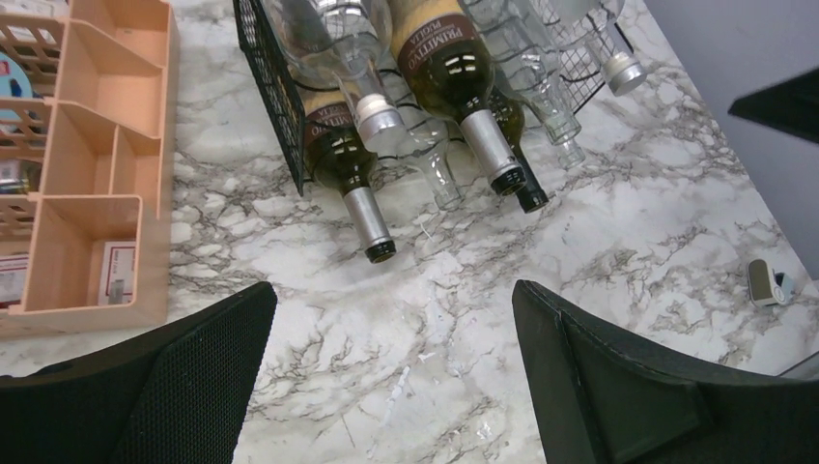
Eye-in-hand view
gripper advance to level with the dark wine bottle at (507, 111): 32cm
the dark wine bottle at (507, 111) horizontal side vs hand: right
